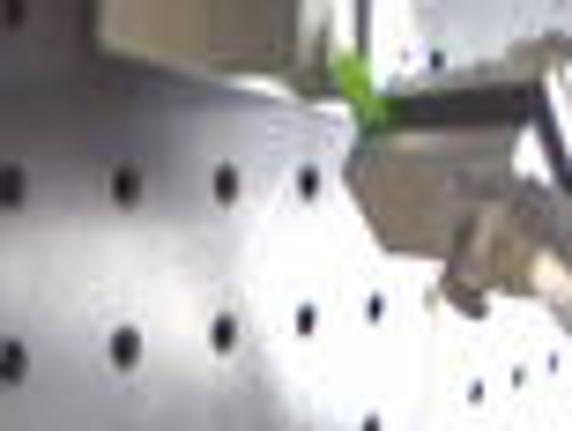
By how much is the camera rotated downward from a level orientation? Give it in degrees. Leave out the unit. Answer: 48
